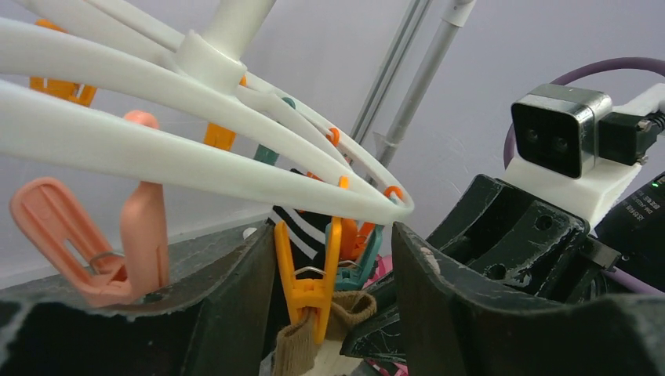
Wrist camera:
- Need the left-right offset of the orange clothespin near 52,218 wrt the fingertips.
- Best guess: 10 cm left.
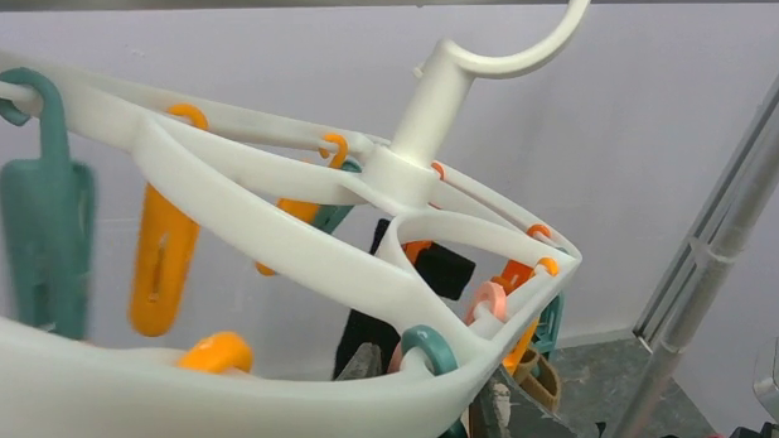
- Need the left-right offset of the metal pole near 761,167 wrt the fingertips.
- Best guess: 21 cm right.
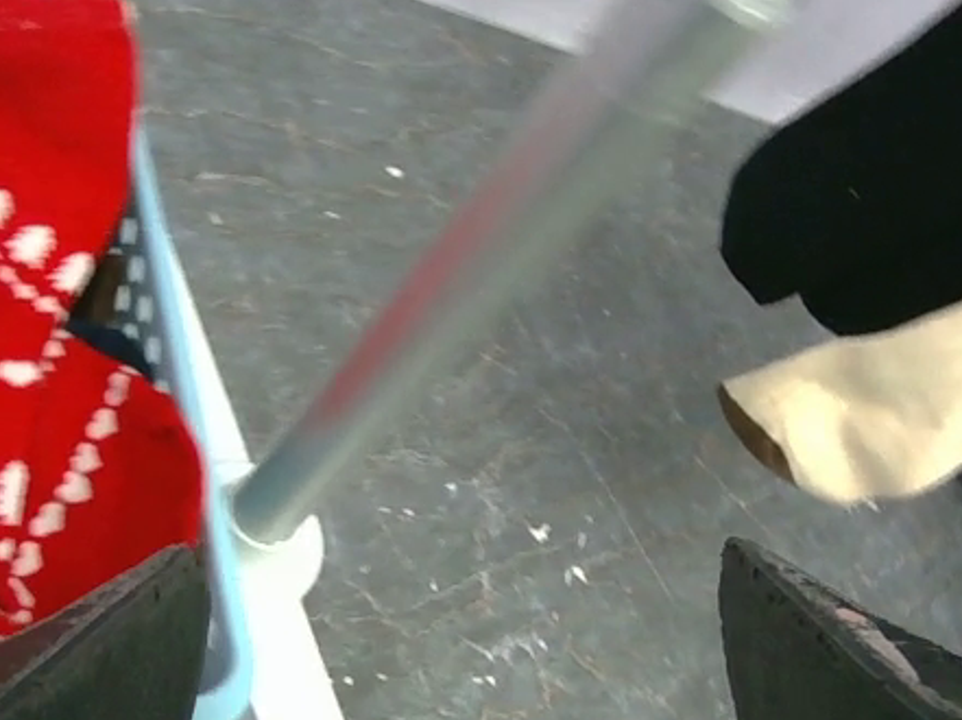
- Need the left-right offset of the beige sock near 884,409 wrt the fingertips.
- Best guess: 16 cm right.
